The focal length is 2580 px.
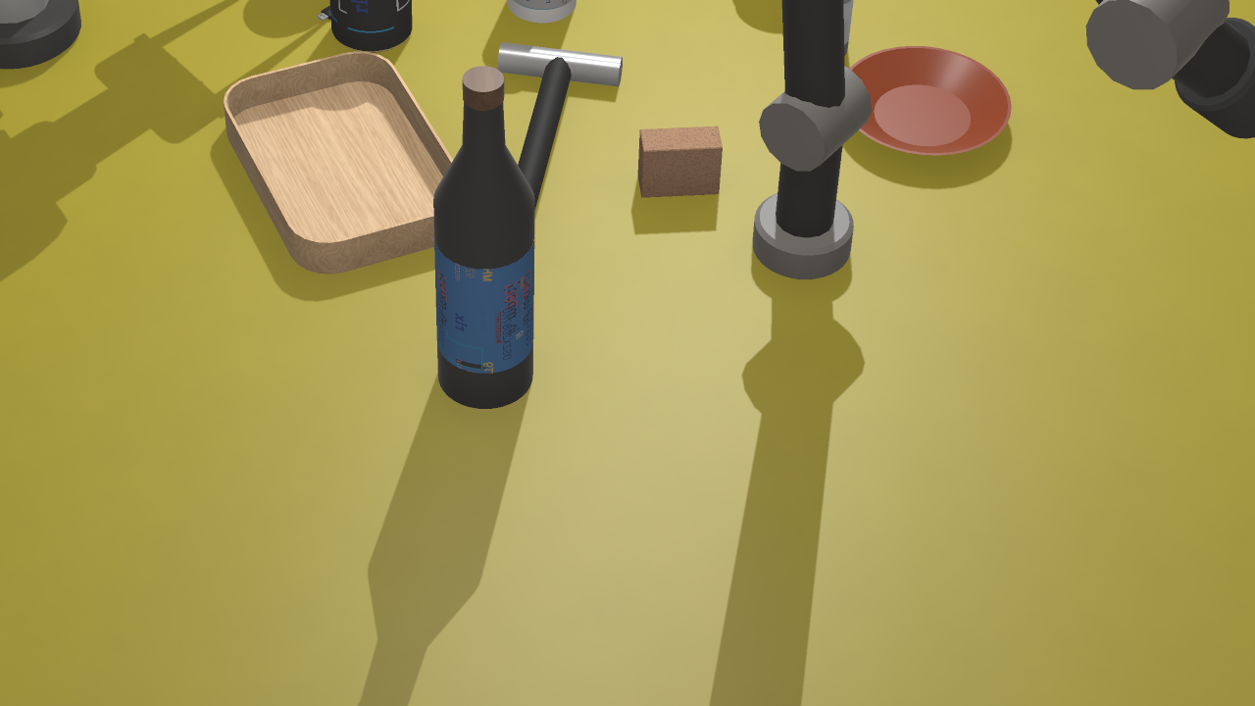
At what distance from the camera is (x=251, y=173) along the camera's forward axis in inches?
86.91

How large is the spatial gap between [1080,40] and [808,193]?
1.422 feet

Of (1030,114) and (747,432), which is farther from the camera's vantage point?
(1030,114)

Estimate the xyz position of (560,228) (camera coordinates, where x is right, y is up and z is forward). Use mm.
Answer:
(-57, 105, 2189)

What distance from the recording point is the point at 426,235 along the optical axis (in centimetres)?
215.5

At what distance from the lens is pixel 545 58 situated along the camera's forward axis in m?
2.316

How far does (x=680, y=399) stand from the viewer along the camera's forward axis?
2.050 m

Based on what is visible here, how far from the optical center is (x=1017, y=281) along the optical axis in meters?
2.161

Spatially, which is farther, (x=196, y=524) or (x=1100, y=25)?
(x=196, y=524)

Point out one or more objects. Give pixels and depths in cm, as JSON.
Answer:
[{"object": "tray", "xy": [339, 159], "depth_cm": 224.0}, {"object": "bottle", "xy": [484, 258], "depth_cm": 192.2}]

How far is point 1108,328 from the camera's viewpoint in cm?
212.4

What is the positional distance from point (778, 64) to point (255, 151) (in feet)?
1.589

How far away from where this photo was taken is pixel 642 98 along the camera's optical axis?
231.8 centimetres

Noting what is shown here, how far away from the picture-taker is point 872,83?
7.635ft

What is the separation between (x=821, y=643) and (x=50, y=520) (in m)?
0.584

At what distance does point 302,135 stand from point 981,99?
0.607m

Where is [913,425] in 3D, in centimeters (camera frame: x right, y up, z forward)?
(22.6, -5.7, 203.8)

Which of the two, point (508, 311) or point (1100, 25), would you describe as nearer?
point (1100, 25)
